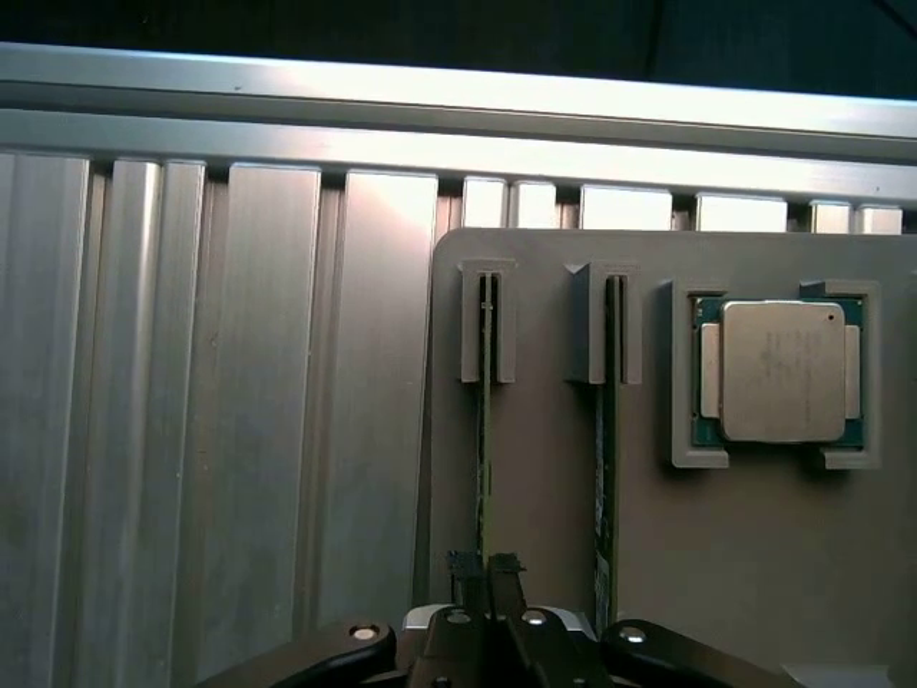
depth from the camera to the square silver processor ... 0.17m
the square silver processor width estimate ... 0.04m
